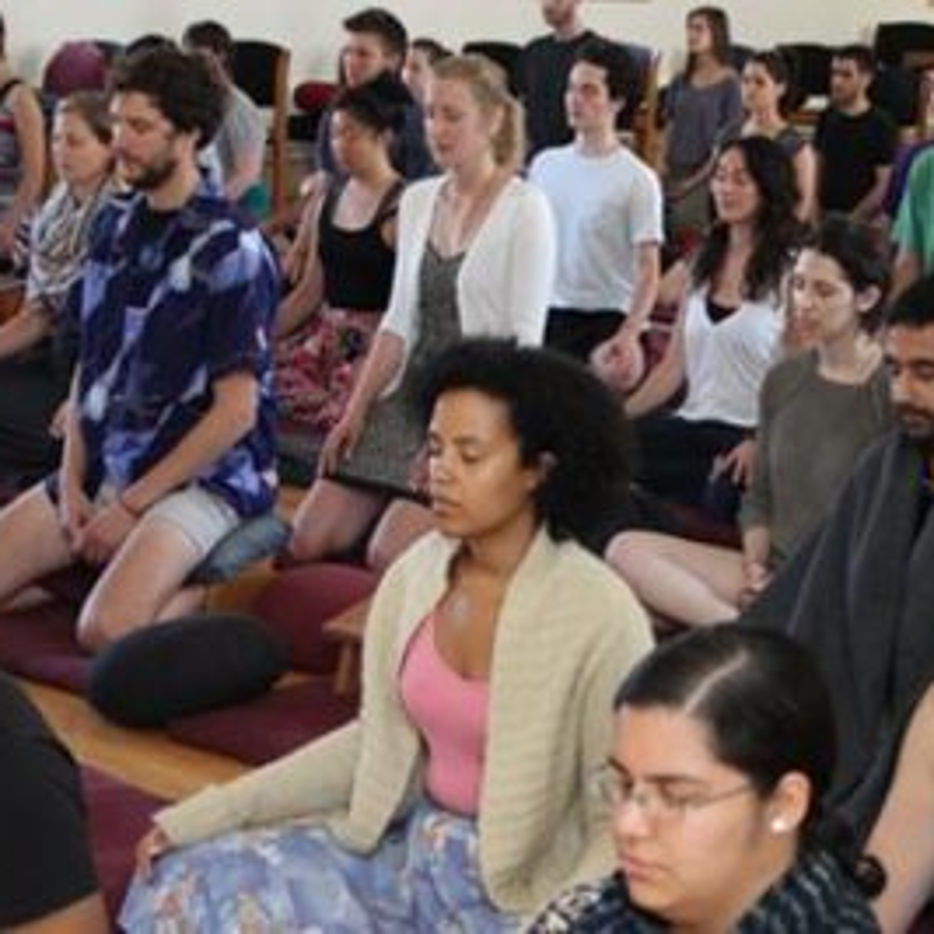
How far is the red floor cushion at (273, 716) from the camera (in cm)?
480.1
